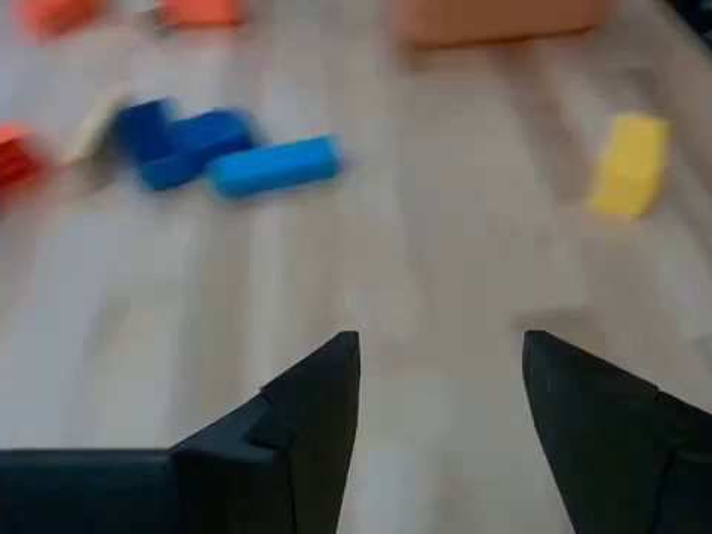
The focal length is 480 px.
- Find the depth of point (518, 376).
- Approx. 229 mm.
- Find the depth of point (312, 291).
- Approx. 267 mm.
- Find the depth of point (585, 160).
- Approx. 314 mm.
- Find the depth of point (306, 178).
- Approx. 314 mm.
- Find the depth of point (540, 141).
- Approx. 328 mm.
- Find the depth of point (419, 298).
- Approx. 259 mm.
